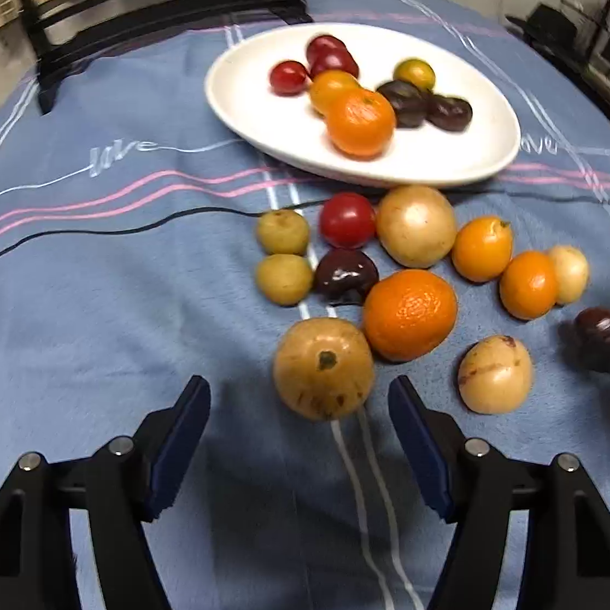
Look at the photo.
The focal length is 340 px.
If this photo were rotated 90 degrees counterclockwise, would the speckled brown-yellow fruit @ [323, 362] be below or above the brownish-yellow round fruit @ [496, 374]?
below

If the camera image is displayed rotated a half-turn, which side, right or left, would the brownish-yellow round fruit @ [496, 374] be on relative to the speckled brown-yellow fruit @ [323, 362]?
left

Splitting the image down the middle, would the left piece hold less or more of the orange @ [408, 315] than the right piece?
less

